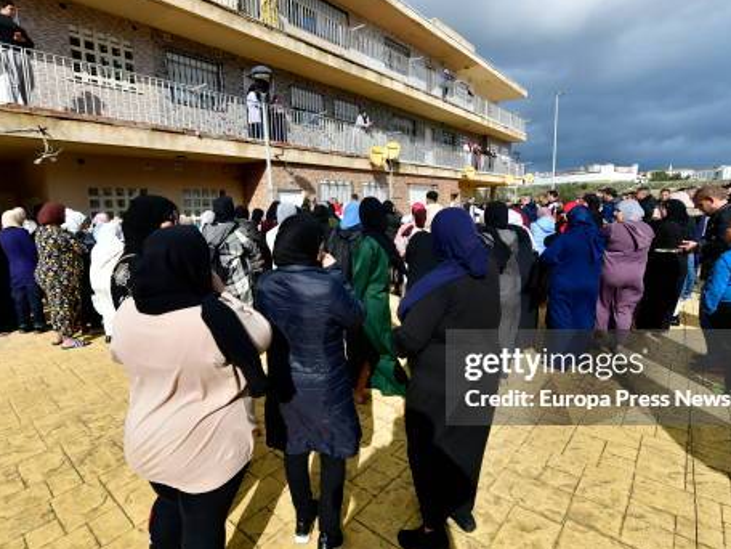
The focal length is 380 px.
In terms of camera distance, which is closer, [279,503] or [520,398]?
[279,503]

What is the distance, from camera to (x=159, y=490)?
170cm

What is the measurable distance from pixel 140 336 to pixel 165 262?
33 centimetres

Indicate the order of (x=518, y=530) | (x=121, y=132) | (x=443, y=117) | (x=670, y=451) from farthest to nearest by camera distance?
(x=443, y=117)
(x=121, y=132)
(x=670, y=451)
(x=518, y=530)

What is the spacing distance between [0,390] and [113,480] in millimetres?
2565

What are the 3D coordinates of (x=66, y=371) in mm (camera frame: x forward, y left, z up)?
(4625, 3698, -1189)

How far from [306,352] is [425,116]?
65.1ft

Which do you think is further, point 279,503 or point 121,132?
point 121,132

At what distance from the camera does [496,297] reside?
2105 millimetres

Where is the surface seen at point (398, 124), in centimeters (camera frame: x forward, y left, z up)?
(1778, -153, 710)

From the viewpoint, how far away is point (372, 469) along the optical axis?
9.66 ft

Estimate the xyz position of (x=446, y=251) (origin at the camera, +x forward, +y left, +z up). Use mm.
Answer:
(1993, -421, 126)

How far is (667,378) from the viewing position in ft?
14.3

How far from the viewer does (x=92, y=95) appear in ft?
26.6

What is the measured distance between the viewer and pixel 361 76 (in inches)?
518

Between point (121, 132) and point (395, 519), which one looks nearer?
point (395, 519)

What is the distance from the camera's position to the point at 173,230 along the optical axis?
1.47 metres

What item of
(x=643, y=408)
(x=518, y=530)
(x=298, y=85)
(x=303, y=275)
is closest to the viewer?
(x=303, y=275)

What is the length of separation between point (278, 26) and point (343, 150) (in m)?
4.28

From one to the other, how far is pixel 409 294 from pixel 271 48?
11181 mm

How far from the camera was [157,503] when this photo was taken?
178 cm

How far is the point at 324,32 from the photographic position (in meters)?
13.5

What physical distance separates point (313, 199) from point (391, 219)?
5.72 m
